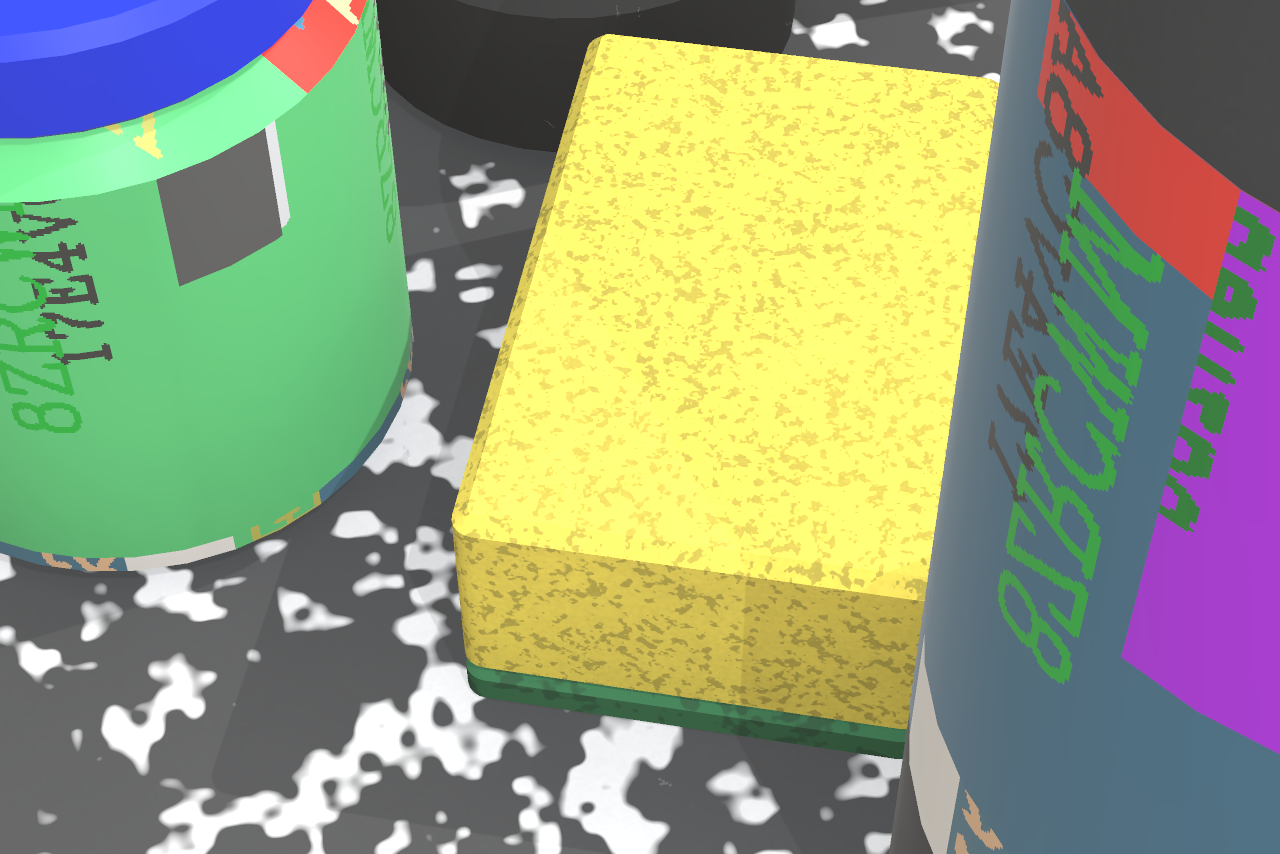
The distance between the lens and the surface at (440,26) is 37.0 cm.
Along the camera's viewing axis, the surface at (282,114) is 28.4 cm out.
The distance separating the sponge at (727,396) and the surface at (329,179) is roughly 5.6 cm.
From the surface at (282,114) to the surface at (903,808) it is 10.7 cm.
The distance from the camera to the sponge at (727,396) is 30.6 cm.
